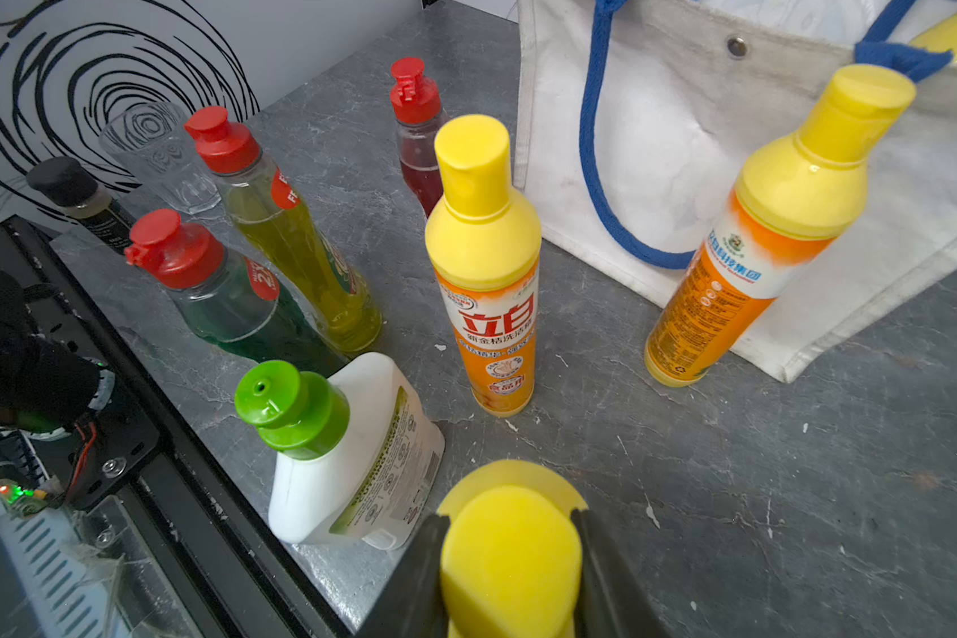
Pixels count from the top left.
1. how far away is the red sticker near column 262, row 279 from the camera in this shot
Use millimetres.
212
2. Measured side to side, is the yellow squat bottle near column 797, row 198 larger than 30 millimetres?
Yes
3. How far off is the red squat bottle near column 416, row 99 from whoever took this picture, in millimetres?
229
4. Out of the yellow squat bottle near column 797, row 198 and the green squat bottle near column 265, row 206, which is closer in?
yellow squat bottle
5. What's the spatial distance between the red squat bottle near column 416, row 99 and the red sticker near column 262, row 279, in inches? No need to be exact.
5
